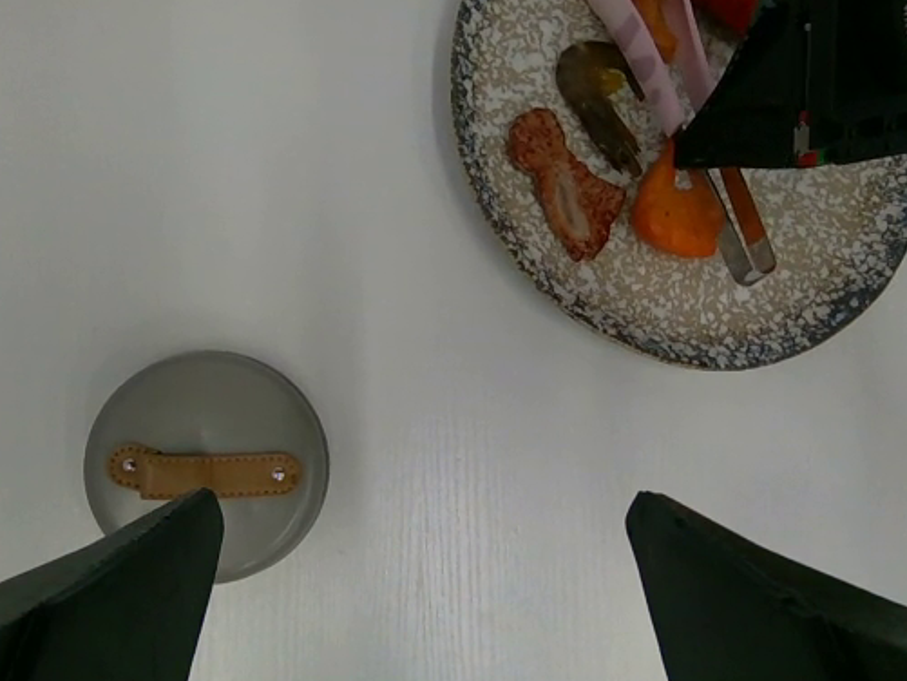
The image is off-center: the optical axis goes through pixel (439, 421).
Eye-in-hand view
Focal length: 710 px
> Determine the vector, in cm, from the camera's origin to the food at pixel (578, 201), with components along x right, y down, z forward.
[7.0, -11.1, 35.6]
